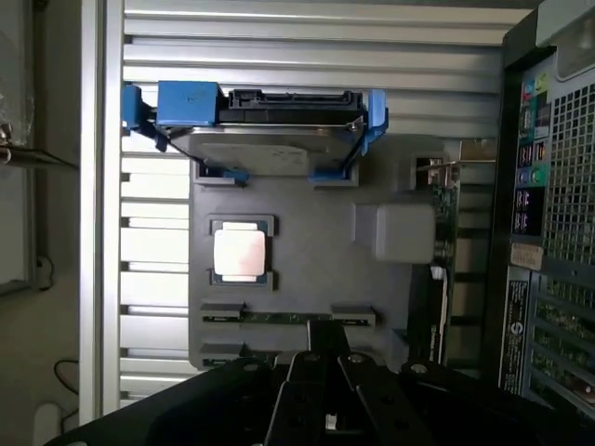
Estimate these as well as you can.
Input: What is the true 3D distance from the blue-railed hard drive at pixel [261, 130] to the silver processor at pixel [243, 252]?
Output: approximately 152mm
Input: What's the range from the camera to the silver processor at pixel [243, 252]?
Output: approximately 304mm
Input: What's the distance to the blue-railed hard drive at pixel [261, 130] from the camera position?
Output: approximately 169mm
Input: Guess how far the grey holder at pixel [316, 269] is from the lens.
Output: approximately 317mm
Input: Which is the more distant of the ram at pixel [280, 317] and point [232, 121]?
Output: the ram at pixel [280, 317]
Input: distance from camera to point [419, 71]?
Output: approximately 315mm
